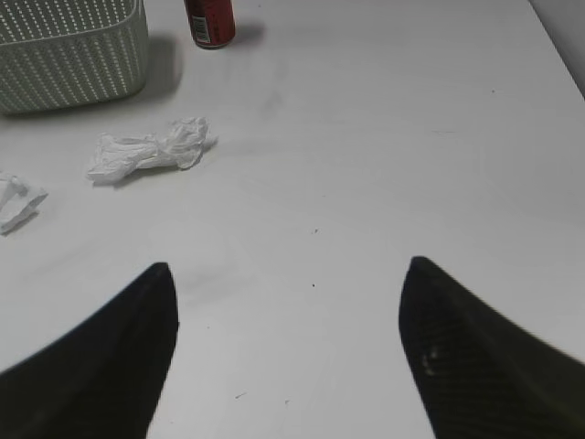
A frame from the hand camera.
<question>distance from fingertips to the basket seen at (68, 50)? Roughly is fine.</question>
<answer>I'd put it at 0.41 m.</answer>
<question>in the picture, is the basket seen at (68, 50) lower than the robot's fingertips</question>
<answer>No.</answer>
